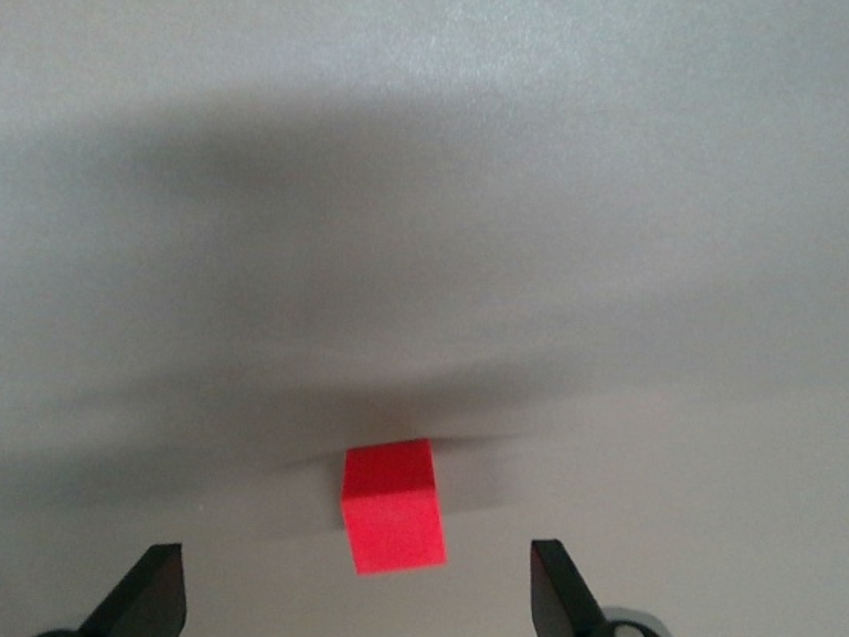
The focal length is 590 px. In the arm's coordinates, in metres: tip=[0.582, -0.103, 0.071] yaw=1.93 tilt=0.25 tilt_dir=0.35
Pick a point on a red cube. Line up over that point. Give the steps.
Red cube: pixel (390, 511)
Going straight down, the gripper lands at: (367, 417)
Offset right in the image ≈ 0.008 m
Offset up in the image ≈ -0.021 m
Image right, in the arm's axes = (cos(yaw), sin(yaw)) = (cos(1.93), sin(1.93)) = (-0.352, 0.936)
Image up, in the arm's axes = (-sin(yaw), cos(yaw)) = (-0.936, -0.352)
Move = offset right × image right + offset up × image up = 0.008 × (-0.352, 0.936) + (-0.021) × (-0.936, -0.352) = (0.017, 0.015) m
Goal = tip + move = (0.582, -0.103) + (0.017, 0.015) = (0.599, -0.088) m
Distance to move = √(0.017² + 0.015²) = 0.023 m
Lined up before the move (within 0.02 m)? 0.023 ≥ 0.02, so no
